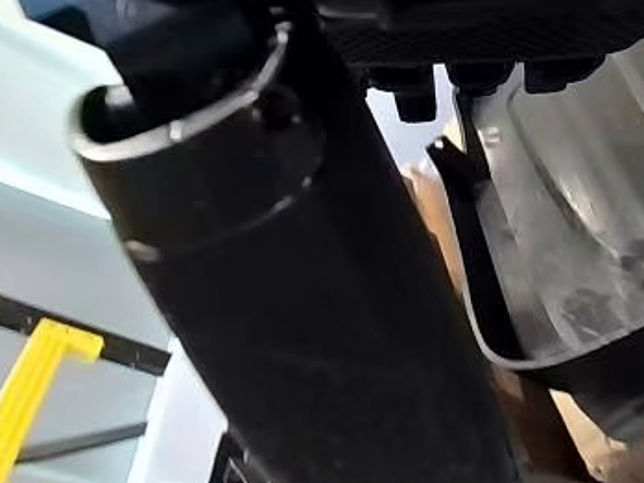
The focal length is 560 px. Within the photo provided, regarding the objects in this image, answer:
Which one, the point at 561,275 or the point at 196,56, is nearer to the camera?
the point at 196,56

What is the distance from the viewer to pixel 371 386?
67 mm

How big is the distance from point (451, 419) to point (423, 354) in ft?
0.034

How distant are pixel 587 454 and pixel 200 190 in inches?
7.82

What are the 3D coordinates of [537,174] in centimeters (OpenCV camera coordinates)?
(11.5, -3.6, 28.0)

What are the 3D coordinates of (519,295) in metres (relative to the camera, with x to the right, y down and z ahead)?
(0.094, 0.026, 0.253)

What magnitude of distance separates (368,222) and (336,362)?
0.056ft

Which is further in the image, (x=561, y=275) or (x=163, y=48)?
(x=561, y=275)

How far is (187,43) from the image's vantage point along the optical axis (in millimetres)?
57

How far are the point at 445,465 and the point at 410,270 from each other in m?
0.027

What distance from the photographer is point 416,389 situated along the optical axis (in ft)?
0.222

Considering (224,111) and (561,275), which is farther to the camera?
(561,275)

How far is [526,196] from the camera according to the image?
28.1cm

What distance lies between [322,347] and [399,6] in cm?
3.8

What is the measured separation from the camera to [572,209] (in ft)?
0.809

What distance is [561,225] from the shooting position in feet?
0.816

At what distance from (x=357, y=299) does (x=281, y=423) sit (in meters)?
0.019

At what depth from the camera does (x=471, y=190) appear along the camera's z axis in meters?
0.324

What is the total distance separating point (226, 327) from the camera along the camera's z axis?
64 millimetres

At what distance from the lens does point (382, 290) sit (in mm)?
63

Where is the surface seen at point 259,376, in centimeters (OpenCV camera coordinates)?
(-0.7, 1.6, 6.7)
